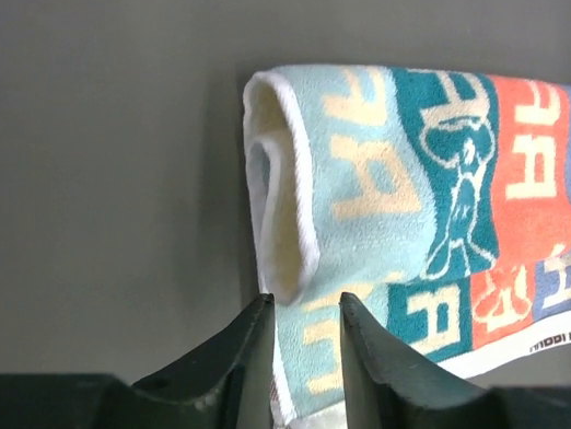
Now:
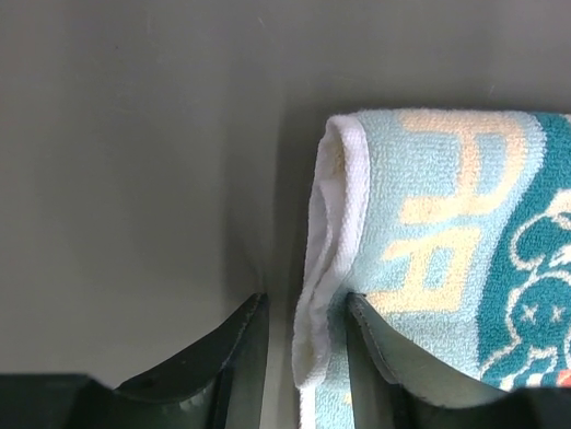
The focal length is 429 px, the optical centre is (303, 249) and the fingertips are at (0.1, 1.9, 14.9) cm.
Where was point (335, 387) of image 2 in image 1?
[293, 329]
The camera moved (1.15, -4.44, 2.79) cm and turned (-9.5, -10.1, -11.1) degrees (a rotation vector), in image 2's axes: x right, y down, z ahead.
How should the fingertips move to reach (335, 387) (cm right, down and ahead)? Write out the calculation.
In image 1: (293, 329)
Lens distortion: small
Without the rotation = (293, 329) rotated by (9.5, 10.1, 11.1) degrees = (360, 262)
Shift in y = 262 − 387 = -125 px
Pixels from centre = 262 − 249 = 13 px
Depth = (focal length × move down − pixels from centre × move ahead) ÷ shift = (429 × (-4.44) − 13 × 2.79) ÷ (-125) = (-1904.76 − 36.27) ÷ (-125) = -1941.03 ÷ (-125) = 15.5 cm
Right of the camera = (x − centre x) × depth ÷ focal length = (335 − 303) × 15.5 ÷ 429 = 1.2 cm
Down from the camera = (y − centre y) × depth ÷ focal length = (387 − 249) × 15.5 ÷ 429 = 5.0 cm
Offset = (right, down, depth) − fingertips = (1.2, 5.0, 15.5) − (0.1, 1.9, 14.9) = (1.1, 3.1, 0.6) cm
Would closing now pinch that exact spot? no
